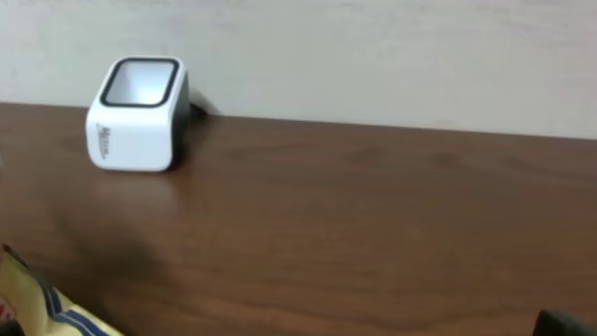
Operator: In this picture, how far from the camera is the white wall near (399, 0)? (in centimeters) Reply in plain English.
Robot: The range from the camera to the white wall near (399, 0) is 52.7 centimeters.
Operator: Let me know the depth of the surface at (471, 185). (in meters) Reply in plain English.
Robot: The distance from the camera to the surface at (471, 185) is 0.473 meters.
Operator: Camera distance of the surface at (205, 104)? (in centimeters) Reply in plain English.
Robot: The z-distance from the camera to the surface at (205, 104) is 61.2 centimeters.
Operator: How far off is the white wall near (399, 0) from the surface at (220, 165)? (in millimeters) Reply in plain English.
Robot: In the real scene, the surface at (220, 165) and the white wall near (399, 0) are separated by 253 millimeters, point to point.
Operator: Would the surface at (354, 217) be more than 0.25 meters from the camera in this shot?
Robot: yep
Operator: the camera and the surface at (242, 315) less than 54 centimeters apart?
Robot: yep
